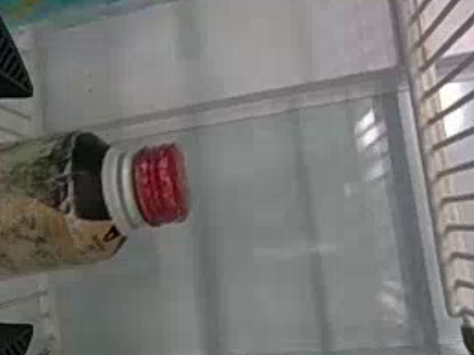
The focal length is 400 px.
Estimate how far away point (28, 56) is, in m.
0.327
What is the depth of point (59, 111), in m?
0.319
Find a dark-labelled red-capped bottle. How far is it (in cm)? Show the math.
Position in the image: (33, 205)
Opposite edges: (41, 137), (61, 266)
Size in the image = sqrt((61 - 41)^2 + (266 - 137)^2) = 131 px
Physical size: about 6.1 cm
Distance = focal length * physical size / size in the image = 400 * 6.1 / 131 = 18.6 cm
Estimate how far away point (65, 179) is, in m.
0.171
